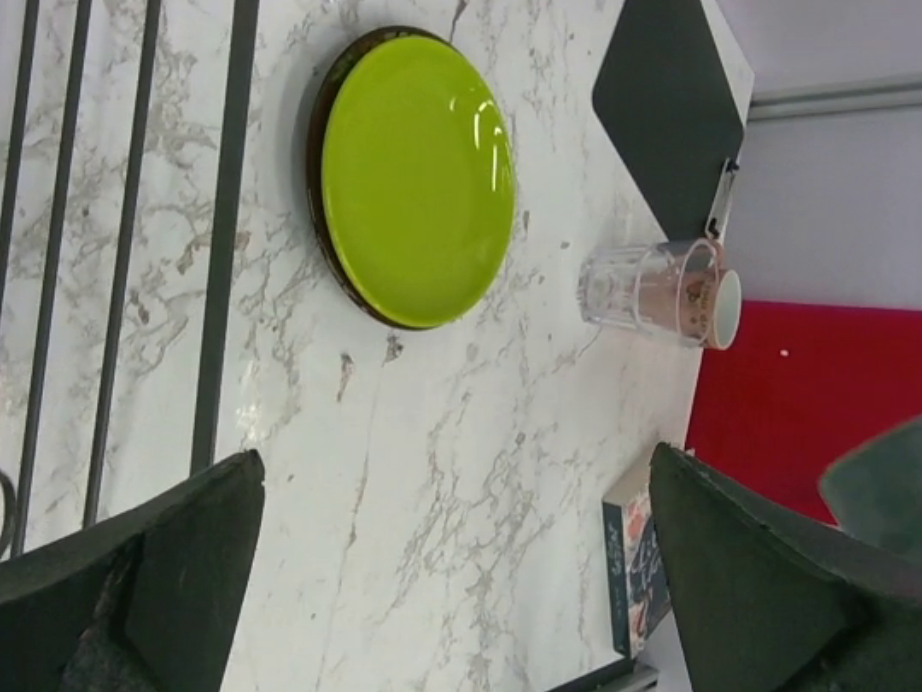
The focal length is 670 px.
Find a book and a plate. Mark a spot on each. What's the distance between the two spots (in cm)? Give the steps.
Book: at (641, 604), depth ≈ 69.9 cm
Plate: at (415, 163), depth ≈ 37.1 cm
Offset across the image ≈ 41.2 cm
Depth offset = 69.9 - 37.1 = 32.8 cm
Total distance = √(offset across the image² + depth offset²) = √(41.2² + 32.8²) = 52.7 cm
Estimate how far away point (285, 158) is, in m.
0.321
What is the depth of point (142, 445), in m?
0.287
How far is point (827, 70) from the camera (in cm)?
76.5
